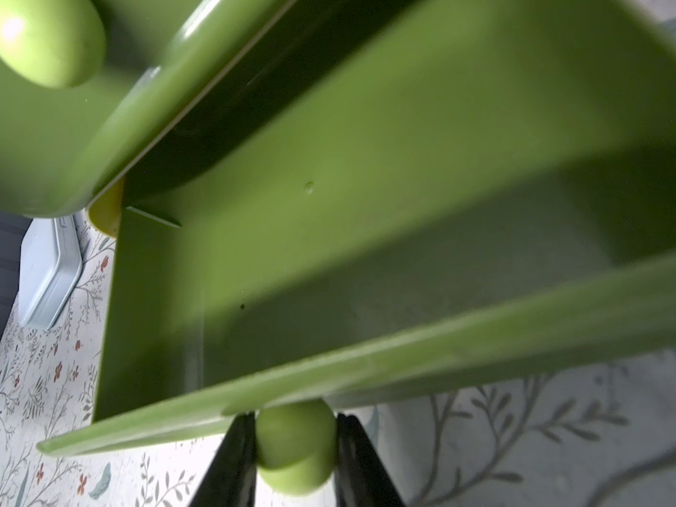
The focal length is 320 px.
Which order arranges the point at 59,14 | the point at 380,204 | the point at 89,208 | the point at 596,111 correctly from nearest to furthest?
1. the point at 59,14
2. the point at 596,111
3. the point at 380,204
4. the point at 89,208

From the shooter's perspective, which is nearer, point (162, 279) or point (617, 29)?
point (617, 29)

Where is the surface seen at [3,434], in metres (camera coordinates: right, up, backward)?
(-0.371, -0.187, -0.315)

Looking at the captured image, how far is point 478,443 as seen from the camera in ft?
0.33

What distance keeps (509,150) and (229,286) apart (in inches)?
4.62

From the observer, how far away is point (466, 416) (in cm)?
10.4

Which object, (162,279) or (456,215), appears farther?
(162,279)

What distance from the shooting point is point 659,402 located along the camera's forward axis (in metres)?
0.09

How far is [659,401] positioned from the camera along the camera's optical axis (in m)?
0.09

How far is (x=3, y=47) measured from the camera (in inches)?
2.46

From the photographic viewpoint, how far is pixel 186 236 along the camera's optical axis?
0.545 ft

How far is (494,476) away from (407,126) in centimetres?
10.4

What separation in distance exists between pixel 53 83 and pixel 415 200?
0.339ft

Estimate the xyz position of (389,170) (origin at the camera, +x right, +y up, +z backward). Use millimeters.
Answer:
(17, 27, -115)

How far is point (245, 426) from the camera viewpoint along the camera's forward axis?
8.2 cm

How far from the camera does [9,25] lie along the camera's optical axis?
0.06m

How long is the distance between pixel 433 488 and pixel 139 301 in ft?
0.46

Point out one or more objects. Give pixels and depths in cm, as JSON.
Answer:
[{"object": "glossy dark-green plastic bottom drawer", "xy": [401, 225], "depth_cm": 10.8}]
